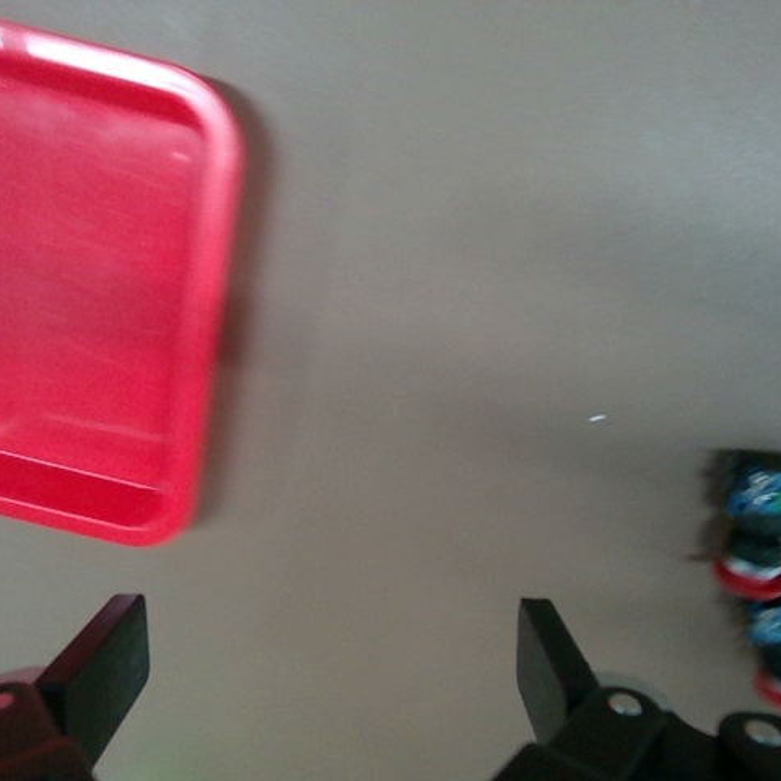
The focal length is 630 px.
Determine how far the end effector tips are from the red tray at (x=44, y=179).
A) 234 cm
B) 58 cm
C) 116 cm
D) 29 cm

D

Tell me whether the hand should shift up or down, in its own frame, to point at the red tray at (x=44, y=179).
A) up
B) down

A

